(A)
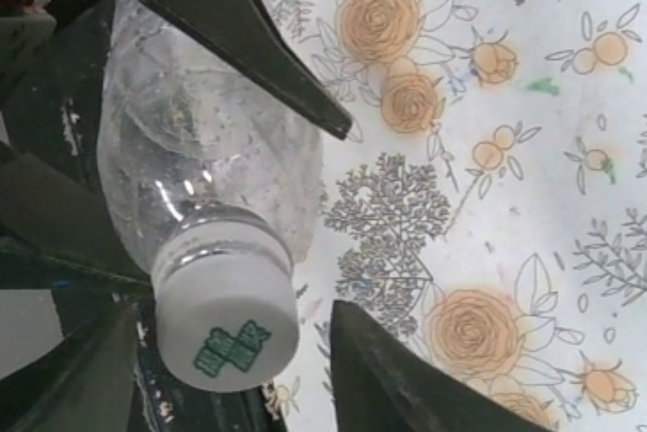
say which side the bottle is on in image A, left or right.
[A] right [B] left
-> B
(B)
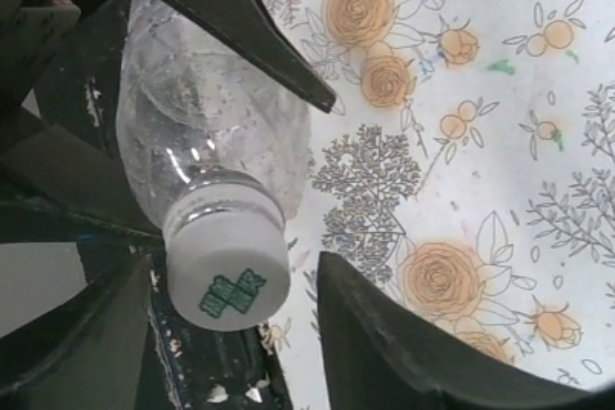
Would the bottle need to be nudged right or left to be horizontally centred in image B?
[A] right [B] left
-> A
